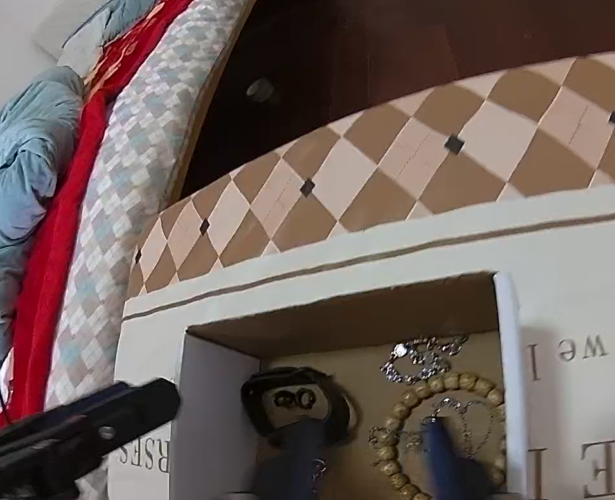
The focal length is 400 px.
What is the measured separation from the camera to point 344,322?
19.6cm

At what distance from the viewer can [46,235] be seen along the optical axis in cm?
59.6

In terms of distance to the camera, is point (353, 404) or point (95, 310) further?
point (95, 310)

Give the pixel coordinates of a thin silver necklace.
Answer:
[464,410]

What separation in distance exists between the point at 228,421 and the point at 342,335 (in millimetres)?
93

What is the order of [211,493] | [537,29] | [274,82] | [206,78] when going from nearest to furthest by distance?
[211,493]
[206,78]
[537,29]
[274,82]

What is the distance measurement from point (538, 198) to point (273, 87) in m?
1.284

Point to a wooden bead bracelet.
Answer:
(438,388)

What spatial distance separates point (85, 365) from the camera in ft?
1.429

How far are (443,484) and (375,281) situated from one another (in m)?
0.167

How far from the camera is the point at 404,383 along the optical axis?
0.676 feet

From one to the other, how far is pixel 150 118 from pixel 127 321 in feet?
1.307

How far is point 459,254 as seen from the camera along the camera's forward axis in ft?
0.733

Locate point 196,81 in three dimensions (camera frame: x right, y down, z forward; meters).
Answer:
(-0.224, -0.334, 0.711)

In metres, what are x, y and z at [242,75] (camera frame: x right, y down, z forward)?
(-0.292, -0.744, 1.556)

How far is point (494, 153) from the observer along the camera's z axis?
0.239 meters

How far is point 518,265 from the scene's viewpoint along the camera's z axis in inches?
7.86

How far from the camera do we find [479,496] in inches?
2.91

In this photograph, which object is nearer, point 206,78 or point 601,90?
point 601,90
